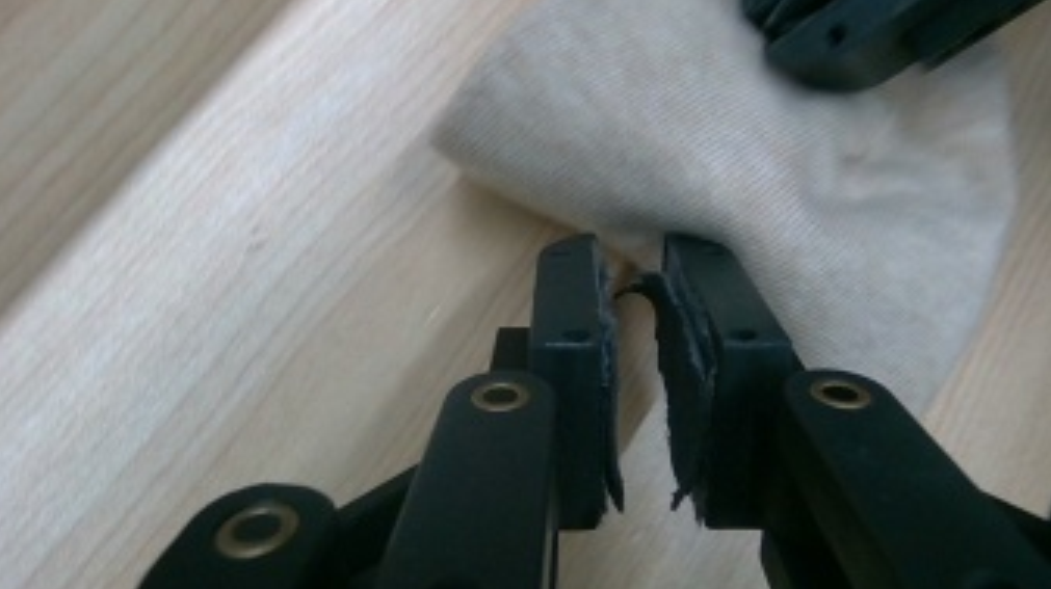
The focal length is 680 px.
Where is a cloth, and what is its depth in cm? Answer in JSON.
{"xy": [625, 123], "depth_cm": 9.3}
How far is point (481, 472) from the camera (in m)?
0.056
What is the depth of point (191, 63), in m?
0.116
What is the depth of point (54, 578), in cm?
9.7
